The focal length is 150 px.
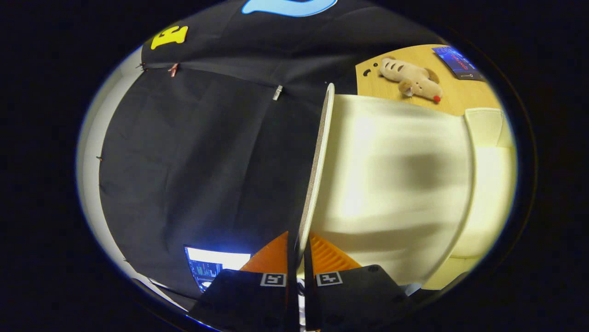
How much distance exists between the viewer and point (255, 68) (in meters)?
0.610

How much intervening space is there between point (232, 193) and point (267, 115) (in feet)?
1.573

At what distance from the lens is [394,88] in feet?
1.136

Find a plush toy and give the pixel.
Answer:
(412,79)

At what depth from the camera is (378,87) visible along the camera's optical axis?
41.4 centimetres

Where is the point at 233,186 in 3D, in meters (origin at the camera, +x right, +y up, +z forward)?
(-0.308, -0.076, 0.661)

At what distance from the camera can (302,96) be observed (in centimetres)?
78.3

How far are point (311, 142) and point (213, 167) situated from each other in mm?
532

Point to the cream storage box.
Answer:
(400, 184)

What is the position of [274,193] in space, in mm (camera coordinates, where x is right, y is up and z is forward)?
(-121, -126, 745)

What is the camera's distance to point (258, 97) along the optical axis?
2.291 feet

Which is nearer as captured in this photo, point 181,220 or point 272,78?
point 181,220

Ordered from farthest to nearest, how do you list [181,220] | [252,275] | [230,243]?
[230,243] > [181,220] > [252,275]

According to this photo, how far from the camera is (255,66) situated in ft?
1.949

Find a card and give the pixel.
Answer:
[457, 62]

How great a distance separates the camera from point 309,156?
821mm

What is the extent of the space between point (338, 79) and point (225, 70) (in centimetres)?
64.5

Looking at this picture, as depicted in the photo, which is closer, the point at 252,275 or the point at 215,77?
the point at 252,275

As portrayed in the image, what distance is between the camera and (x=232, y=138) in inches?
25.78

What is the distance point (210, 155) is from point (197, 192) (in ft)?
0.693

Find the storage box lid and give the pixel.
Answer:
(317, 166)
